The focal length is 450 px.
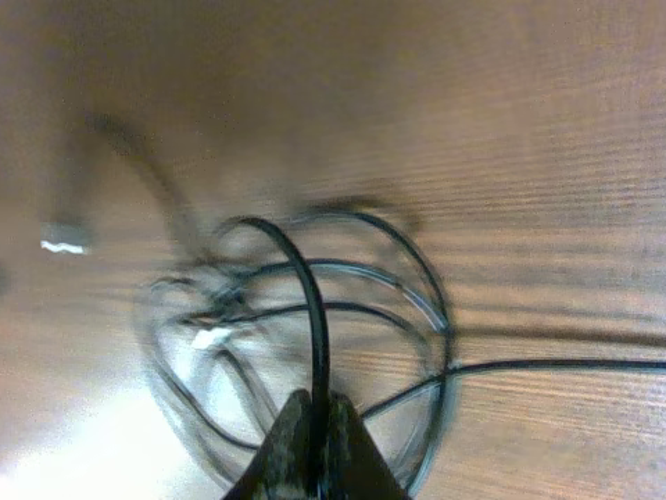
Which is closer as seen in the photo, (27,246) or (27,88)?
(27,88)

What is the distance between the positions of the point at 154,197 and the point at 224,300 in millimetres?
55

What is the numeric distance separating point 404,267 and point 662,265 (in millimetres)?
71

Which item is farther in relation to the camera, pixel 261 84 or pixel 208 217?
pixel 208 217

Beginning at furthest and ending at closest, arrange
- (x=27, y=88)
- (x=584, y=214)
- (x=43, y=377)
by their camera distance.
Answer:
(x=43, y=377)
(x=27, y=88)
(x=584, y=214)

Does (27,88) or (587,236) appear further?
(27,88)

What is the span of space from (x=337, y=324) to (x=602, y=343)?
87mm

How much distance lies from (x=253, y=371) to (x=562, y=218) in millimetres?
143

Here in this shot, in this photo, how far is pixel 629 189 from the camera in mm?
115

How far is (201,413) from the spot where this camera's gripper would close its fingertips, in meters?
0.164

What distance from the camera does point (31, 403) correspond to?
1.104 ft

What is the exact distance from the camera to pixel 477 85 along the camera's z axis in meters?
0.123

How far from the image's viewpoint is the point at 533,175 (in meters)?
0.124

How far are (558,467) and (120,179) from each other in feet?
0.684

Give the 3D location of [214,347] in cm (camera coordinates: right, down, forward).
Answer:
(-5.6, 4.6, 21.2)

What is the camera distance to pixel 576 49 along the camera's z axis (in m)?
0.111

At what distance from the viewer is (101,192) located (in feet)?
0.695

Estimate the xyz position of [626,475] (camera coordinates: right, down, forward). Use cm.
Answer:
(9.1, 7.0, 14.1)

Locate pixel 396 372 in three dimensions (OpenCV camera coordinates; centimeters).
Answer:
(2.3, 4.6, 16.8)

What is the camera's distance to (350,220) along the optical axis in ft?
0.511

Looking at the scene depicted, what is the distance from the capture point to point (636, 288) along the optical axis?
0.401 feet

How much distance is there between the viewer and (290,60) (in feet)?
0.479

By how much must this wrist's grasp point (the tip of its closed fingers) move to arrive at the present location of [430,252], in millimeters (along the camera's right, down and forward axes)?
(33, -34, 51)

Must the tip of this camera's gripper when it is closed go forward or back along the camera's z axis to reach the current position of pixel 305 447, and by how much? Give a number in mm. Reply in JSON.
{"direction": "back", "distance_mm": 26}

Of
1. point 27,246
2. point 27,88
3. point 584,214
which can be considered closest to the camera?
point 584,214

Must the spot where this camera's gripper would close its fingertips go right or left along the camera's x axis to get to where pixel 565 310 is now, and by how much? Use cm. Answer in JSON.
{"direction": "right", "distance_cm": 7.0}

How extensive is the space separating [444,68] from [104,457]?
0.326 m
